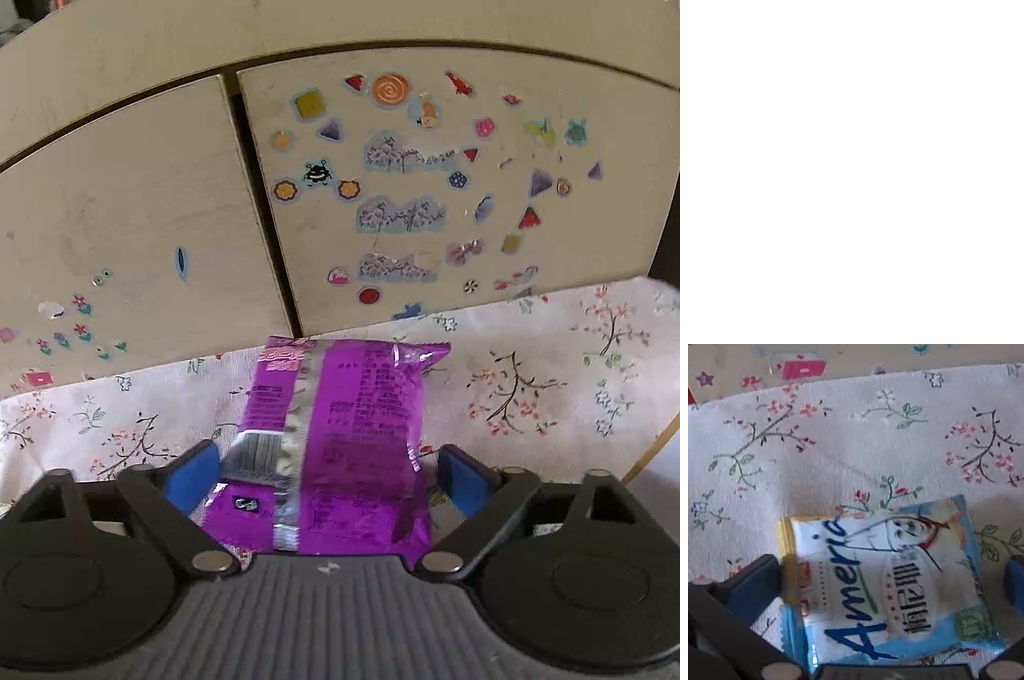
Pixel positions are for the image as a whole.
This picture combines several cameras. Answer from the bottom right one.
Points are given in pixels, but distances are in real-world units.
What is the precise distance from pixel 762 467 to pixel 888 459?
6.4 centimetres

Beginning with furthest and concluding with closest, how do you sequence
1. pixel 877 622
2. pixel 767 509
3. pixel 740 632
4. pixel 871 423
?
pixel 871 423, pixel 767 509, pixel 877 622, pixel 740 632

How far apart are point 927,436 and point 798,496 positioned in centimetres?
7.4

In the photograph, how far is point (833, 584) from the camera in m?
0.133

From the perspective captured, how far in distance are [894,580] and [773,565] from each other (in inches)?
1.71

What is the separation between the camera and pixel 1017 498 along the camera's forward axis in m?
0.170

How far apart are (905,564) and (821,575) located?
0.099ft

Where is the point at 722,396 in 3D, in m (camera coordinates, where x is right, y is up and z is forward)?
(-0.085, 0.070, 0.220)

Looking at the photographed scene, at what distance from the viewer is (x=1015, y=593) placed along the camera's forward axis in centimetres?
12.6

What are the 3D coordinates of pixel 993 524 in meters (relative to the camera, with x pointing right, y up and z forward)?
(0.062, -0.007, 0.164)

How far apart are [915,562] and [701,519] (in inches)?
4.23

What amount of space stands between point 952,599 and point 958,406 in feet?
0.388

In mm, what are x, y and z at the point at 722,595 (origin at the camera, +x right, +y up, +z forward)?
(-39, -25, 106)

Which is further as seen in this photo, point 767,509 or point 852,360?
point 852,360

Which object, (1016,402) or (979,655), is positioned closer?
(979,655)

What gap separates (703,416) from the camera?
213mm

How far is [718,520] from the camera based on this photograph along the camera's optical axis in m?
0.177

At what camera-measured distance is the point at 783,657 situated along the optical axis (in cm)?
7.0

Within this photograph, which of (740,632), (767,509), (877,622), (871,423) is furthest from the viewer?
(871,423)

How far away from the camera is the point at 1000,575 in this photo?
0.496ft

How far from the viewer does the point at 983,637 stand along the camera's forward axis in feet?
0.409

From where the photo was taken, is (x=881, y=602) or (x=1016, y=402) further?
(x=1016, y=402)

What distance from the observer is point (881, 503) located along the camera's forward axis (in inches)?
6.93
